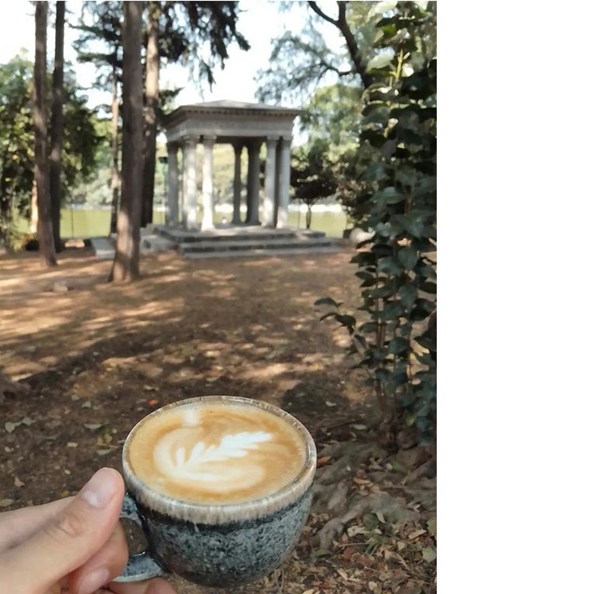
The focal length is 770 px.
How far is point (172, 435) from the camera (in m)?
0.396
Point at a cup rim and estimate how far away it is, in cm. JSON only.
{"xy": [222, 508], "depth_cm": 34.7}
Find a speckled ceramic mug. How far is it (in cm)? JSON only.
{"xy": [218, 526], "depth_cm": 34.8}
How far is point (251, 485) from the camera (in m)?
0.364
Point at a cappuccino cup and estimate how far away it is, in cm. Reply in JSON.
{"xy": [217, 489], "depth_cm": 36.2}
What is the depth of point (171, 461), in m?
0.380
